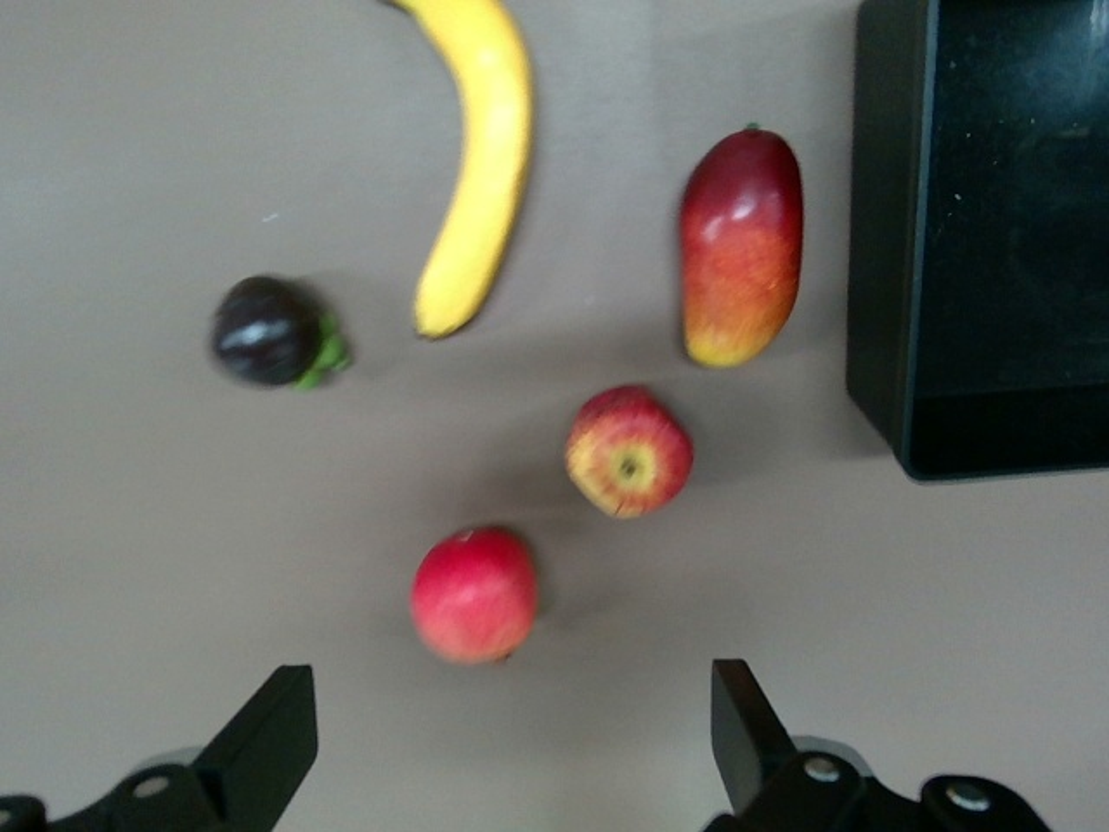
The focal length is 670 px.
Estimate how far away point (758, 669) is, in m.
0.47
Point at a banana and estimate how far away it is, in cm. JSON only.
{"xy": [475, 35], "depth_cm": 32.4}
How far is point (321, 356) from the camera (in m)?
0.38
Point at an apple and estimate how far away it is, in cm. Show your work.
Pixel: (629, 451)
Opposite edges: (582, 406), (670, 500)
Size in the image = √((670 − 582)² + (500 − 406)²) = 129 px
Physical size ≈ 7.1 cm
Distance = focal length × physical size / size in the image = 670 × 7.1 / 129 = 36.9 cm
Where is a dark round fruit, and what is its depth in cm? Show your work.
Pixel: (267, 337)
Opposite edges: (251, 382), (285, 281)
Size in the image = √((285 − 251)² + (382 − 281)²) = 107 px
Physical size ≈ 5.8 cm
Distance = focal length × physical size / size in the image = 670 × 5.8 / 107 = 36.3 cm
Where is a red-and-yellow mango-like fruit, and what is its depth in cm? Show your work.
Pixel: (740, 224)
Opposite edges: (741, 130), (741, 363)
Size in the image = 363 − 130 = 233 px
Physical size ≈ 11.6 cm
Distance = focal length × physical size / size in the image = 670 × 11.6 / 233 = 33.4 cm
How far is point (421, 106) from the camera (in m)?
0.36
